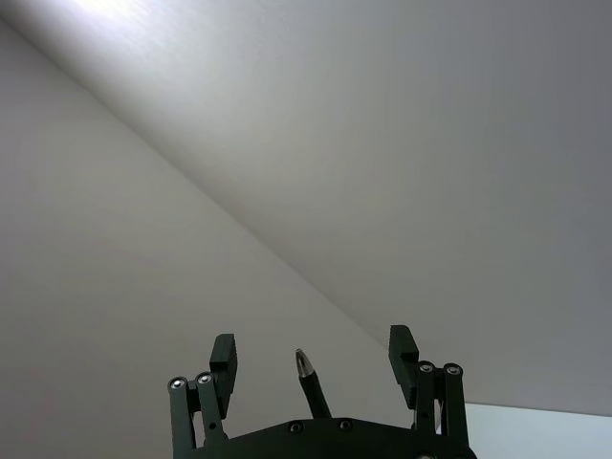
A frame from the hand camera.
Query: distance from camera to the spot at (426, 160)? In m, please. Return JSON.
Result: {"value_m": 0.382}
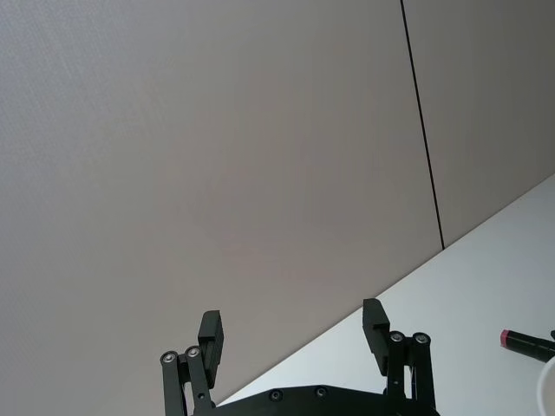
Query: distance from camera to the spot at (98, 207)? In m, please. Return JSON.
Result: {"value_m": 0.283}
